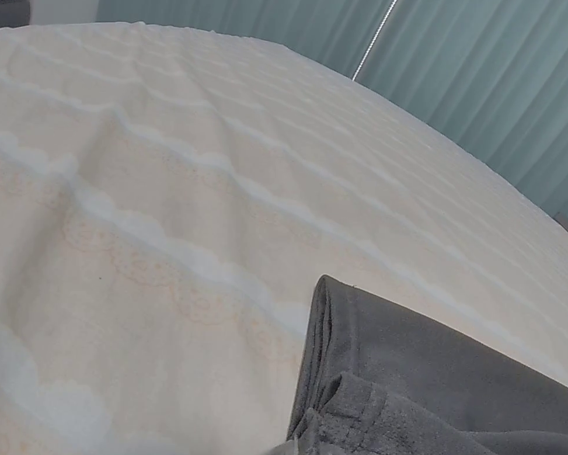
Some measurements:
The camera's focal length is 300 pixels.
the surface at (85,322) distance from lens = 8.7 cm.
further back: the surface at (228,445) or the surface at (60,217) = The surface at (60,217).
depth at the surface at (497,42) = 114.3 cm.
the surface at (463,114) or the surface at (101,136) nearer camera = The surface at (101,136).
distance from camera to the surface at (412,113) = 145.3 cm.
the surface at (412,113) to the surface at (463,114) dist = 25.4 cm.
